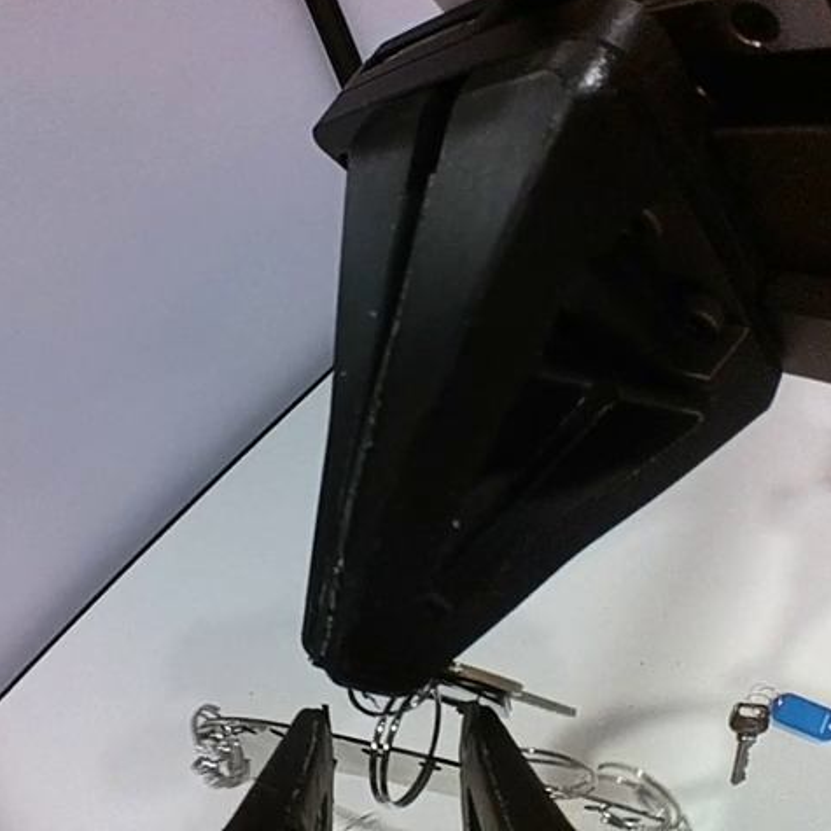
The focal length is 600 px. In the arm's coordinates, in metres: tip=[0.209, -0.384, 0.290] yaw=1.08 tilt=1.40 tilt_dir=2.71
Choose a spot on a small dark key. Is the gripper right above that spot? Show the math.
Small dark key: pixel (747, 716)
Spot straight below the gripper: (390, 731)
Error right in the picture ~ 0.127 m
Error up in the picture ~ 0.084 m
Picture right, in the arm's axes = (cos(yaw), sin(yaw)) = (cos(1.08), sin(1.08)) = (0.471, 0.882)
Picture up, in the arm's axes = (-sin(yaw), cos(yaw)) = (-0.882, 0.471)
Move = error right * picture right + error up * picture up = 0.127 * (0.471, 0.882) + 0.084 * (-0.882, 0.471) = (-0.014, 0.152) m
New position = tip + move = (0.209, -0.384) + (-0.014, 0.152) = (0.195, -0.232) m
Length of the move = sqrt((-0.014)**2 + 0.152**2) = 0.153 m
Lined up (within 0.02 m)? 0.153 >= 0.02, so no
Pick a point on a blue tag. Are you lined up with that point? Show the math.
Blue tag: pixel (814, 721)
Spot straight below the gripper: (390, 731)
Error right in the picture ~ 0.165 m
Error up in the picture ~ 0.063 m
Picture right, in the arm's axes = (cos(yaw), sin(yaw)) = (cos(1.08), sin(1.08)) = (0.471, 0.882)
Picture up, in the arm's axes = (-sin(yaw), cos(yaw)) = (-0.882, 0.471)
Move = error right * picture right + error up * picture up = 0.165 * (0.471, 0.882) + 0.063 * (-0.882, 0.471) = (0.022, 0.175) m
New position = tip + move = (0.209, -0.384) + (0.022, 0.175) = (0.231, -0.209) m
Length of the move = sqrt(0.022**2 + 0.175**2) = 0.176 m
Lined up (within 0.02 m)? 0.176 >= 0.02, so no
